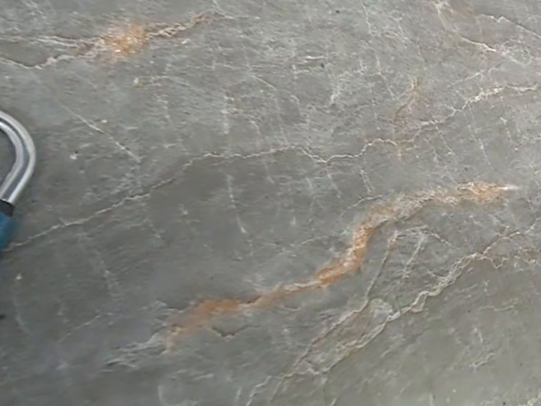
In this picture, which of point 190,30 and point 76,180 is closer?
point 76,180

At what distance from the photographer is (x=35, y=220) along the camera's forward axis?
0.690 ft

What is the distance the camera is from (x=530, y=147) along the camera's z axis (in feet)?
0.929

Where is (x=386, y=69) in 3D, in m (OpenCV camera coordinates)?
(0.057, -0.061, 0.269)

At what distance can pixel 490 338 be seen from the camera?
241mm

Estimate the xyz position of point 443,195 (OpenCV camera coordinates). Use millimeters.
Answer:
(82, -4, 256)

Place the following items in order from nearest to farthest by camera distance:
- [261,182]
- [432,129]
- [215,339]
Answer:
[215,339] → [261,182] → [432,129]

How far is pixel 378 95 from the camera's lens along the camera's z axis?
0.263m

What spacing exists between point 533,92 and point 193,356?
22.2 cm

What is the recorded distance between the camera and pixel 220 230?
0.224 m

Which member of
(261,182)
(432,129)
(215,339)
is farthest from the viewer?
(432,129)

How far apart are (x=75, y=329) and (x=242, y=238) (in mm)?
58

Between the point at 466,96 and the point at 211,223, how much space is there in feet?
0.478

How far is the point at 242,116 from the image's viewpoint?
9.45 inches

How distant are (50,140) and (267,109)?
7.5 centimetres

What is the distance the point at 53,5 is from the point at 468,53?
18.6 cm

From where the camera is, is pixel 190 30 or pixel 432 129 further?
pixel 432 129

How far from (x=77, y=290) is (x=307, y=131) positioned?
0.326 ft

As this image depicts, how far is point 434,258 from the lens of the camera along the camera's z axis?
245 mm

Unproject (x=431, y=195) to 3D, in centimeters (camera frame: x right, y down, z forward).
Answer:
(7.6, -0.3, 25.4)

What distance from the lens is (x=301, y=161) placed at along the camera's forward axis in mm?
241

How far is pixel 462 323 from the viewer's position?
23.9cm

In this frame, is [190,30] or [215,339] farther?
[190,30]
